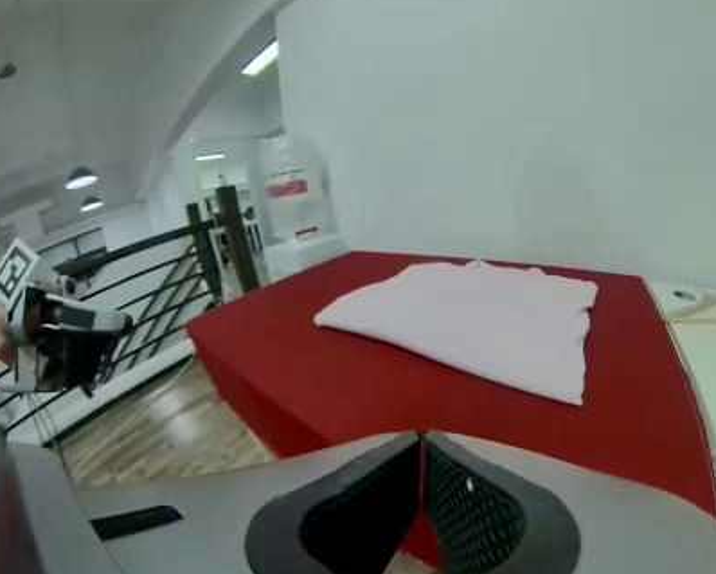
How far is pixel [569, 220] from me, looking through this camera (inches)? 25.1 in
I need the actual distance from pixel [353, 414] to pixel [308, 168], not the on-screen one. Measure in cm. 108.1 cm
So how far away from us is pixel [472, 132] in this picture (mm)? 762 mm
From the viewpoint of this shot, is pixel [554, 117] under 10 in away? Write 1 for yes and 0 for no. 0
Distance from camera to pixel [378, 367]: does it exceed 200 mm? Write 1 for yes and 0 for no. 1
